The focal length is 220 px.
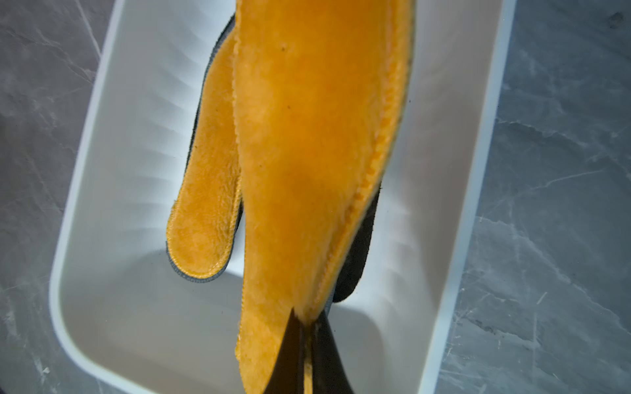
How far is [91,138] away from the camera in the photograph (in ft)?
0.51

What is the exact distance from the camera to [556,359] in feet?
0.57

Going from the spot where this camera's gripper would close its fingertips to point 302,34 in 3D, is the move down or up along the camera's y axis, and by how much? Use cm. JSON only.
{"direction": "up", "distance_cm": 10.2}

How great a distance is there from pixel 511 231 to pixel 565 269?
0.05 metres

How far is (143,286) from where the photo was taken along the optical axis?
0.642 ft

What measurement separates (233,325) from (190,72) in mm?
221

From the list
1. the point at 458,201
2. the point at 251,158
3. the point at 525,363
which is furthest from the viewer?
the point at 525,363

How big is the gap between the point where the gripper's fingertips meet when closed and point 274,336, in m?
0.02

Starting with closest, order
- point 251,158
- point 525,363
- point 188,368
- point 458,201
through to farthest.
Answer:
point 251,158 → point 458,201 → point 188,368 → point 525,363

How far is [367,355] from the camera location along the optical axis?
0.546ft

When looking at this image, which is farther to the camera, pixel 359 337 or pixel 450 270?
pixel 359 337

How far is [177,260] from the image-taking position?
18.4 centimetres

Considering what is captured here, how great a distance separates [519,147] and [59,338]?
0.37 m

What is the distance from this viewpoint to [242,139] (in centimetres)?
10.5

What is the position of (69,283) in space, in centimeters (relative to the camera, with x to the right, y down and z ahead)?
(-16.8, 6.0, 15.5)

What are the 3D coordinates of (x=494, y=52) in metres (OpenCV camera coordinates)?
(0.102, -0.072, 0.121)

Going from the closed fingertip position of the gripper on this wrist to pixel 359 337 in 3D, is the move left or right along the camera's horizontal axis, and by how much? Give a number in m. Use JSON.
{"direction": "right", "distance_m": 0.041}

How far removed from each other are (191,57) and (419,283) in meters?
0.26

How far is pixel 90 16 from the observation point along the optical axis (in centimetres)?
25.0

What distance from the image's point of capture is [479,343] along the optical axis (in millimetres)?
180

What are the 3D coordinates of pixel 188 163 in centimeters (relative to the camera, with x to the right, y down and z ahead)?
(-10.1, -2.3, 18.6)

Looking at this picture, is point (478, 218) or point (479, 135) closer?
point (479, 135)

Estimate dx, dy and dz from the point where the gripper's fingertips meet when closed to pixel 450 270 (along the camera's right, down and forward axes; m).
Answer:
(0.075, -0.012, 0.023)

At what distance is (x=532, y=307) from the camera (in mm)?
176

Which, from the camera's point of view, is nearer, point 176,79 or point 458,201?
point 458,201

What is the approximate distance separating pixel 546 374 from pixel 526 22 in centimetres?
26.9

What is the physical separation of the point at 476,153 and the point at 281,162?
105 millimetres
